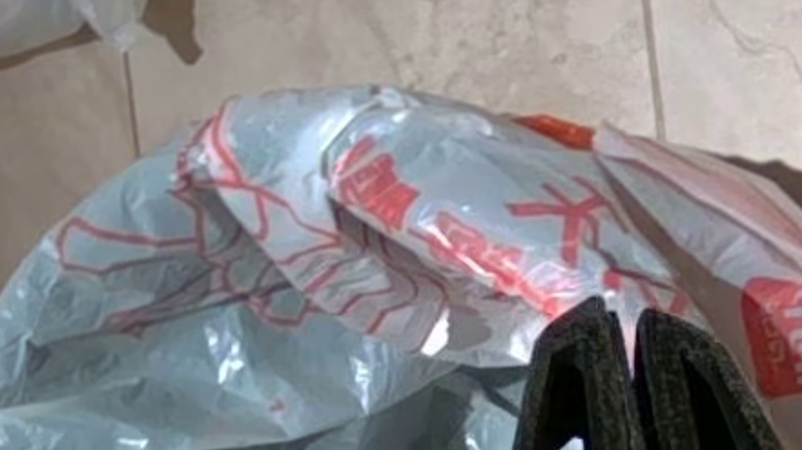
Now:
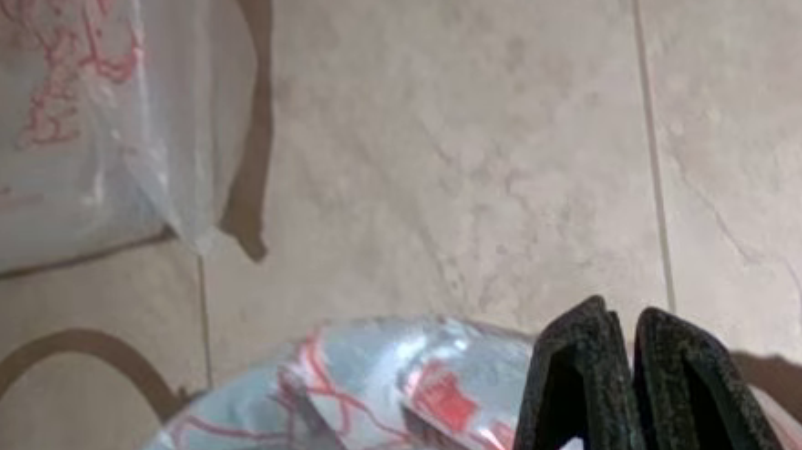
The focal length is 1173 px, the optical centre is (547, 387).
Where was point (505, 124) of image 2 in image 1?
out of view
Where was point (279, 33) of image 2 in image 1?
out of view
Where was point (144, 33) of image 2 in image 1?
out of view
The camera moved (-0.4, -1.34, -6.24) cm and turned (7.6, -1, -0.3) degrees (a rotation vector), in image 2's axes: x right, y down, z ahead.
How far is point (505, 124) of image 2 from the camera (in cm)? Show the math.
In image 1: out of view, so can't triangulate
Depth ~ 64.0 cm
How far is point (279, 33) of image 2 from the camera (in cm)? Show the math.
In image 1: out of view, so can't triangulate
Depth ~ 71.0 cm
